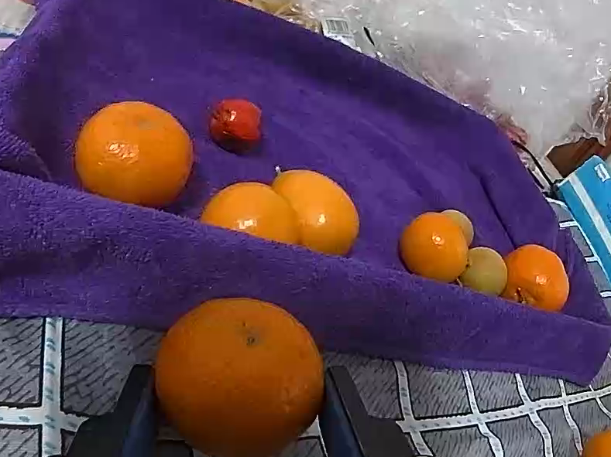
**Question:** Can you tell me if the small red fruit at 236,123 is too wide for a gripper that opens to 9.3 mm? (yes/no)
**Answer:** Yes.

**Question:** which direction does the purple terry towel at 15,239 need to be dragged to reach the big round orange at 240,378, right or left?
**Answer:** right

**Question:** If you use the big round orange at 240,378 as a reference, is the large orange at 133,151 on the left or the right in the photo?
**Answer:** left

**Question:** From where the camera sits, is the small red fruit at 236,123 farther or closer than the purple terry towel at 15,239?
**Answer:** farther

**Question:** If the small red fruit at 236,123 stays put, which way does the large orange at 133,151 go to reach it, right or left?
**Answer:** right

